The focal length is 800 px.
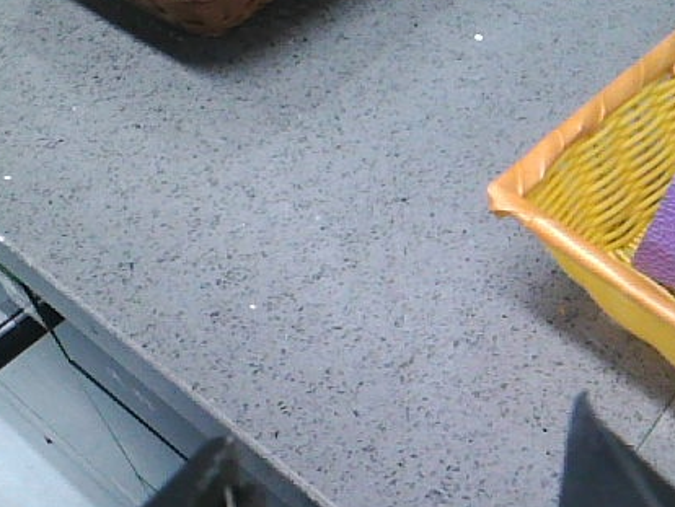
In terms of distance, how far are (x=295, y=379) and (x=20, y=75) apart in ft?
0.90

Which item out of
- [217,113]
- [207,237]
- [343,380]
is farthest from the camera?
[217,113]

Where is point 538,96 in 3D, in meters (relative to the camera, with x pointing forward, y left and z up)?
(0.471, -0.119, 0.093)

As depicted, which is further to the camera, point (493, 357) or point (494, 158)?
point (494, 158)

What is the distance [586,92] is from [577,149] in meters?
0.14

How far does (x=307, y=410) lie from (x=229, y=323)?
2.36 inches

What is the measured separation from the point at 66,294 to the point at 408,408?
0.17 metres

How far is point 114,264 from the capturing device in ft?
1.33

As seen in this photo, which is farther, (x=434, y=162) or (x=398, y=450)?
(x=434, y=162)

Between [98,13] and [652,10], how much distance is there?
361 millimetres

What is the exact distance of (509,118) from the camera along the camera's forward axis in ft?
1.51

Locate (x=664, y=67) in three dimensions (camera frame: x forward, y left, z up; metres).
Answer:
(0.386, -0.159, 0.091)

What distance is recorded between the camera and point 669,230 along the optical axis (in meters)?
0.34

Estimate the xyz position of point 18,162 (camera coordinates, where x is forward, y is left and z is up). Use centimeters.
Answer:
(45.4, 17.3, 4.9)

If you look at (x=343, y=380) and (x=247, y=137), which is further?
(x=247, y=137)

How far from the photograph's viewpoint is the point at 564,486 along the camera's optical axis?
0.11m

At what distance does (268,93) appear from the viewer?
1.580 feet

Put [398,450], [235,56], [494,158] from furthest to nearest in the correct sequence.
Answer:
[235,56] > [494,158] > [398,450]

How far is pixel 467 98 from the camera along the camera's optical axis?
472 millimetres

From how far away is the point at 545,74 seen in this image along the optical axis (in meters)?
0.48

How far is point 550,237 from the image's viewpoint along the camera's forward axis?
0.30 meters

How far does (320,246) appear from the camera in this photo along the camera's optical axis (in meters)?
0.41

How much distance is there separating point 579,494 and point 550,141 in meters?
0.26
